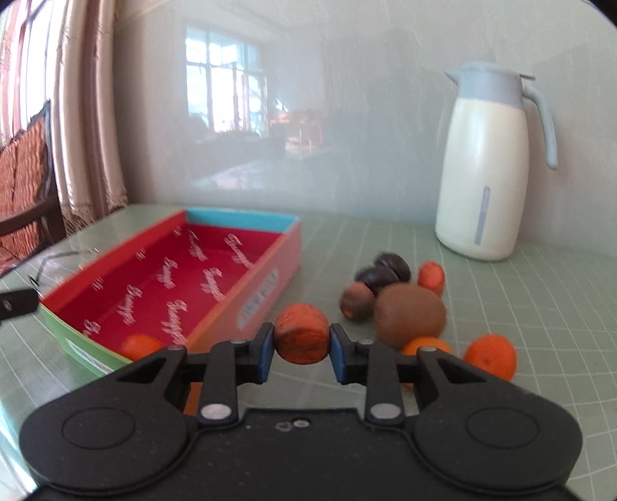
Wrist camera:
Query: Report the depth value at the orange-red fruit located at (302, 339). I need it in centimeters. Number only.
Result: 11.0
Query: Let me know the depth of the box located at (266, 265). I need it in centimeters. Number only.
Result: 23.1
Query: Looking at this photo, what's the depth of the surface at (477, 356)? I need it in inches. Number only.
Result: 6.2
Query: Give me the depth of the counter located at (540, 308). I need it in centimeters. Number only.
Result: 23.2
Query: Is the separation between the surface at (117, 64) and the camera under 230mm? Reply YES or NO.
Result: NO
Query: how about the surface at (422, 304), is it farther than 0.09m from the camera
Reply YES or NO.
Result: YES
